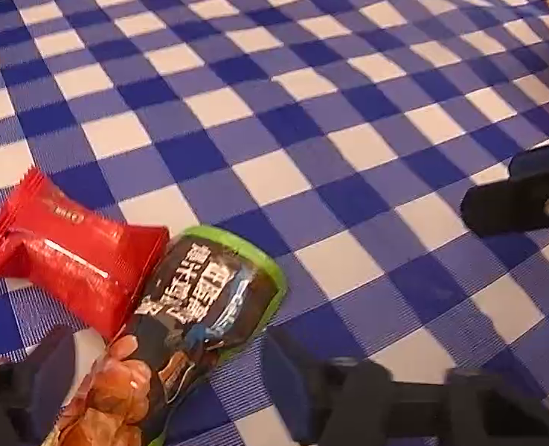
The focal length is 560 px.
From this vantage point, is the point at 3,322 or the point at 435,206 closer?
the point at 3,322

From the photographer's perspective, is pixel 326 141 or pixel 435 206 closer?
pixel 435 206

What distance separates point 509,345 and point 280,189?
122 millimetres

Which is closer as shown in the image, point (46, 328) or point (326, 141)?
point (46, 328)

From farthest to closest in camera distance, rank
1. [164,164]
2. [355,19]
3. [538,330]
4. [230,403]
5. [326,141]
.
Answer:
[355,19] → [326,141] → [164,164] → [538,330] → [230,403]

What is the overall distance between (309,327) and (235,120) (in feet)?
0.40

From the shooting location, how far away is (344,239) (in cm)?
23.7

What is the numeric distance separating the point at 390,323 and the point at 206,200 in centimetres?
9.4

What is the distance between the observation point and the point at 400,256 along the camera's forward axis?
0.769ft

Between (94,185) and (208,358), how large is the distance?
0.337 feet

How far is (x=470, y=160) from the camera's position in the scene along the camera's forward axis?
0.29 meters

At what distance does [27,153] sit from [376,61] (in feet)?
0.71

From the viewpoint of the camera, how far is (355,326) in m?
0.21

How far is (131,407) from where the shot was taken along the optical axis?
153 millimetres

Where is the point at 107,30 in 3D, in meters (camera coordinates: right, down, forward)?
(-0.105, -0.125, 0.333)

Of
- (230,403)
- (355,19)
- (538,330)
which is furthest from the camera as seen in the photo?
(355,19)

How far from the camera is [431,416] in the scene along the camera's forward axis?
0.09 meters

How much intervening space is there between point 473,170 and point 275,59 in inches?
5.21

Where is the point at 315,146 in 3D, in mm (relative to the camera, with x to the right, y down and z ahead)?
(21, -38, 274)

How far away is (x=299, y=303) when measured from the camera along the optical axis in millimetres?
212

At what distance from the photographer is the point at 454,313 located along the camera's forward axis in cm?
21.7

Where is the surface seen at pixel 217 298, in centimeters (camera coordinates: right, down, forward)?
(-1.9, 2.6, 18.9)

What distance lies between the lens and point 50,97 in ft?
0.91
